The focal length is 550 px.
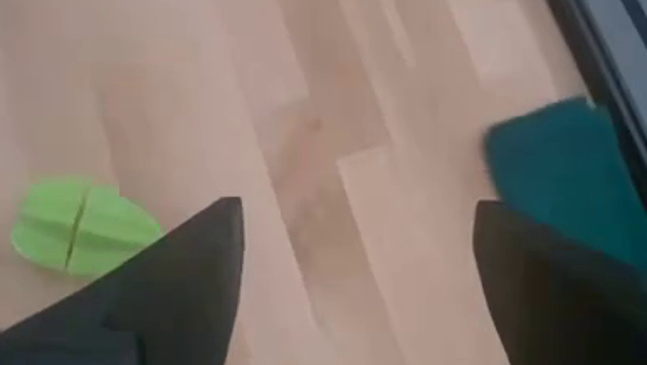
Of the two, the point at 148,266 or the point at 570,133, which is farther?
the point at 570,133

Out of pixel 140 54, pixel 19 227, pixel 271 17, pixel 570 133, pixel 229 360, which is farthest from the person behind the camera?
pixel 570 133

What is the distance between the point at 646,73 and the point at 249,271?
1793 mm

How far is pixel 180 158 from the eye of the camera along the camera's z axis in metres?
0.35

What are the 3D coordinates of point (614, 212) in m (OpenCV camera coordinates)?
(0.222, 0.023, 0.426)

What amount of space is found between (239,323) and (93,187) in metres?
0.12

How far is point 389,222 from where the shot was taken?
1.250ft

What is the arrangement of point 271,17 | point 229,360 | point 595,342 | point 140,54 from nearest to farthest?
point 595,342 < point 229,360 < point 140,54 < point 271,17

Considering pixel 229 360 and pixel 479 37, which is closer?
pixel 229 360

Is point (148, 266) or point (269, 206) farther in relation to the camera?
point (269, 206)

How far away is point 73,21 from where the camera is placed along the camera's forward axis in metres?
0.35

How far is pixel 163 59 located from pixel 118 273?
309 millimetres

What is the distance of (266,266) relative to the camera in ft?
1.14

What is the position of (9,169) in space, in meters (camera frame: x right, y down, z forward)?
(-0.184, -0.008, 0.315)

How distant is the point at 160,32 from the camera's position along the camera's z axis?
0.36m

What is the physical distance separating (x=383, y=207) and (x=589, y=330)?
1.024 ft

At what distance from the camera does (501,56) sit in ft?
1.47

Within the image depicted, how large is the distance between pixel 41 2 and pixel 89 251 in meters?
0.17

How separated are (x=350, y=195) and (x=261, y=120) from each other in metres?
0.08

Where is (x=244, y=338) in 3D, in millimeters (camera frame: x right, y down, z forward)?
(-47, 93, 332)

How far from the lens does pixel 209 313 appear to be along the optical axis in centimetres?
9.1

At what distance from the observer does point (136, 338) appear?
0.07 metres

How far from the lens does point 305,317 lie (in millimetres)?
347
